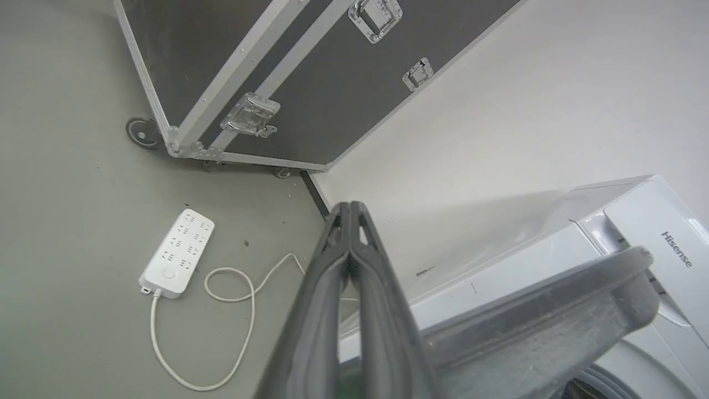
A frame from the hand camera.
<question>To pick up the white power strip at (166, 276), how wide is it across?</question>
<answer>Approx. 9.5 cm.</answer>
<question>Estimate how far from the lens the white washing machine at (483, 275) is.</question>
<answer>Approx. 49.1 cm.</answer>
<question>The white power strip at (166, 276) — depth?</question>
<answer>Approx. 60.2 cm.</answer>
